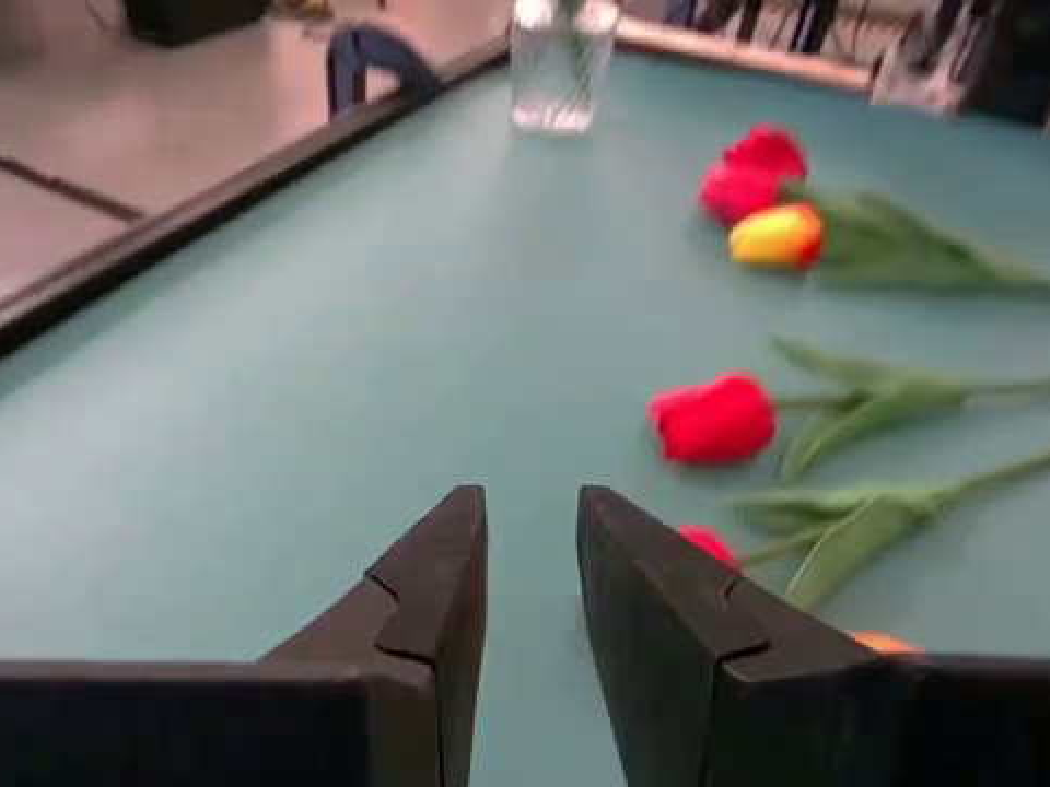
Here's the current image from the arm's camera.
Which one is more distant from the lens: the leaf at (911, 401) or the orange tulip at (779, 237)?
The orange tulip
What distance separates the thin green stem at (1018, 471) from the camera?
28 cm
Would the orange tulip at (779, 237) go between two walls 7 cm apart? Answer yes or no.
Yes
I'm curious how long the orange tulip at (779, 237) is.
4 cm
